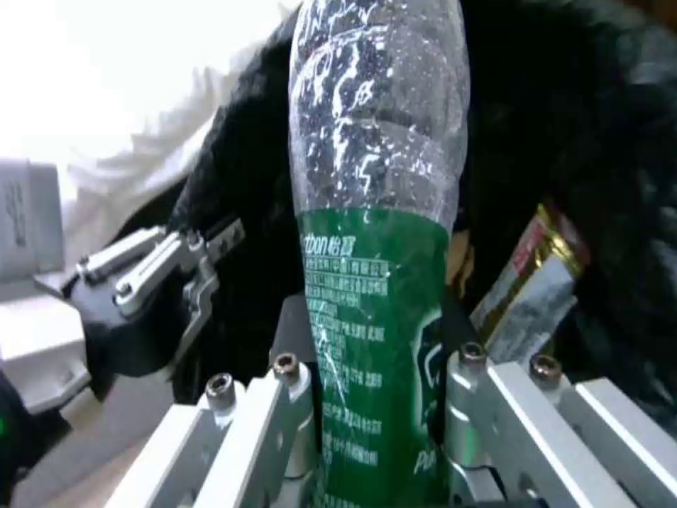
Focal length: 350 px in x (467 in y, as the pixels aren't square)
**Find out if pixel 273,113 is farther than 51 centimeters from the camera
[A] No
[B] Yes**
A

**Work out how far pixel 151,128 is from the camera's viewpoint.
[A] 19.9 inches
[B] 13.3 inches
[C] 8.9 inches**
A

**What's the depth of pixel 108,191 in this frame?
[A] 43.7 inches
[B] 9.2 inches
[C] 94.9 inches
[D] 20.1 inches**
D

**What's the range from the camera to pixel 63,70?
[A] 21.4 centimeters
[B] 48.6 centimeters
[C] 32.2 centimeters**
B

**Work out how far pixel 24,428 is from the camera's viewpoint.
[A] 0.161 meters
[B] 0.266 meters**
A

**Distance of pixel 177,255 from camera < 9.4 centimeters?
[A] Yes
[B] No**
B

